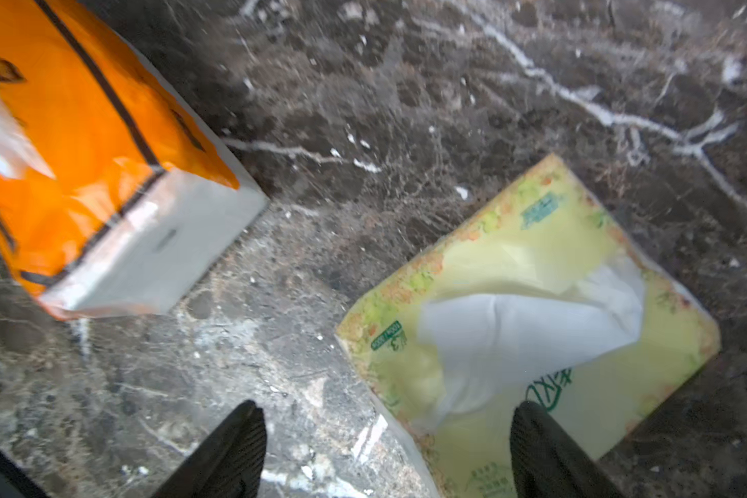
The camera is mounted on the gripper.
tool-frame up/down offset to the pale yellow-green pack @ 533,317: Up 3 millimeters
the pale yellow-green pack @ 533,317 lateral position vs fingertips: Right 53 millimeters
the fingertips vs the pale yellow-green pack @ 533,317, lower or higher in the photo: Lower
